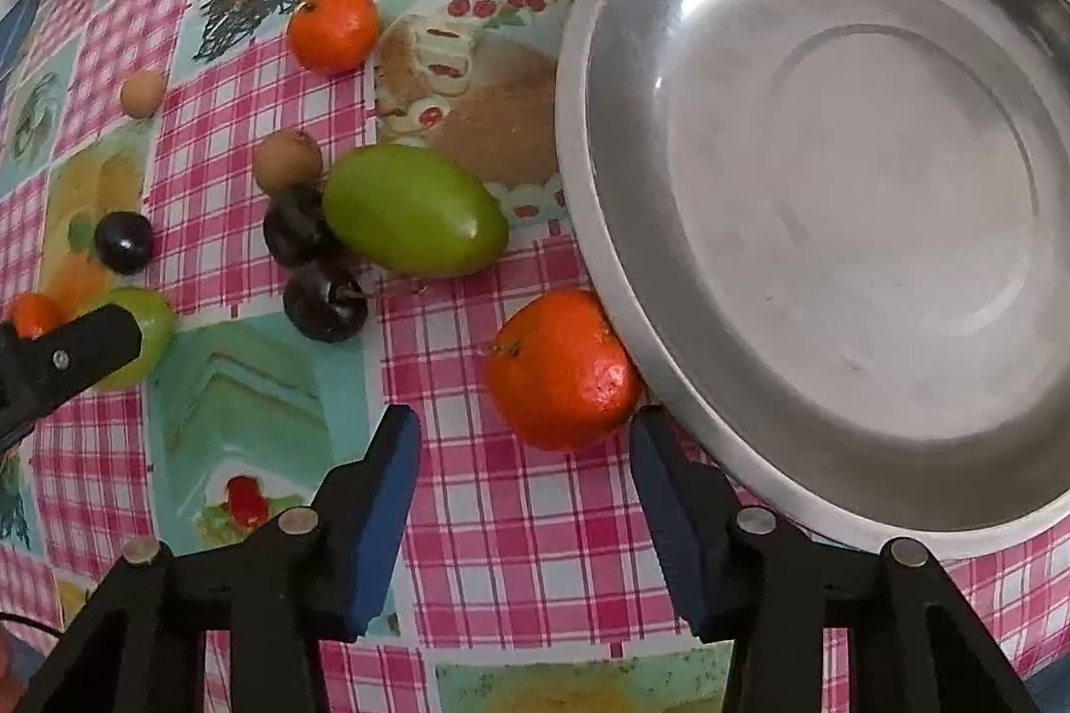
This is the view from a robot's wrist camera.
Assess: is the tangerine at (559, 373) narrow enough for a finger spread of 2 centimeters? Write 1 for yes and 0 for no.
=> 0
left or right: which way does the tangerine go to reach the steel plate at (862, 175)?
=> right
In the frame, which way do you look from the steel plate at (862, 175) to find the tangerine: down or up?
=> down
